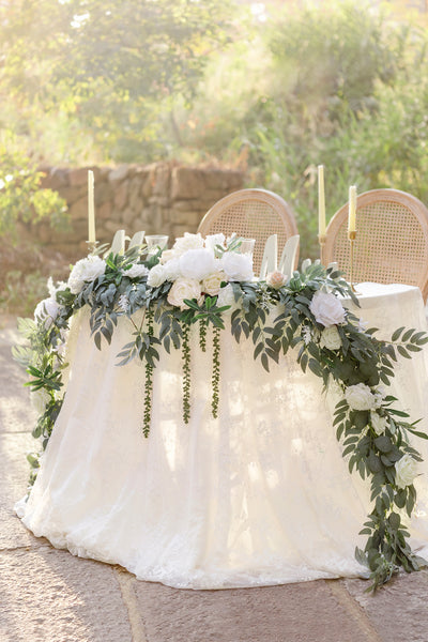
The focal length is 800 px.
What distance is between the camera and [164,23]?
309 inches

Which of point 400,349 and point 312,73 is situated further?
point 312,73

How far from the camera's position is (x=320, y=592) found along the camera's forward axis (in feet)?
7.24

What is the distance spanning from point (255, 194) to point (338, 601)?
1911 mm

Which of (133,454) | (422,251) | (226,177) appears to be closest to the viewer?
(133,454)

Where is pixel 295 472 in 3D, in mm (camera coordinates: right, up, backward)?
(241, -446, -2355)

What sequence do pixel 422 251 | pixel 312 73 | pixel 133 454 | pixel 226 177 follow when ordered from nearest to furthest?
pixel 133 454, pixel 422 251, pixel 226 177, pixel 312 73

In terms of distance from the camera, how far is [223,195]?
25.0 ft

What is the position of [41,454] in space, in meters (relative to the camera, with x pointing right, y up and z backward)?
(-0.63, -0.49, -2.92)

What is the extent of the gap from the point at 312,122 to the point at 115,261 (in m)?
6.95

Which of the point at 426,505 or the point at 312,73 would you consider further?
the point at 312,73

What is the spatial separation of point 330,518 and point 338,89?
25.8ft

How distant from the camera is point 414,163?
7.80 m

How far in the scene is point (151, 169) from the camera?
25.4 ft

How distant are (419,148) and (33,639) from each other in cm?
649

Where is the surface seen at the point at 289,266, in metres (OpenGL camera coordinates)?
(0.23, 0.16, -2.44)

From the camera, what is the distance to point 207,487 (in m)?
2.35

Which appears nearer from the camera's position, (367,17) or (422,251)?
(422,251)

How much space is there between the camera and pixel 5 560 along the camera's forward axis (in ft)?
8.02

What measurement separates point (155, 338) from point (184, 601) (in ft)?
2.47

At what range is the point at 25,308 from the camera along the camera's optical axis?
659cm

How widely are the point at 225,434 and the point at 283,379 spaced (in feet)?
0.77

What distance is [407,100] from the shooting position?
7.95 m
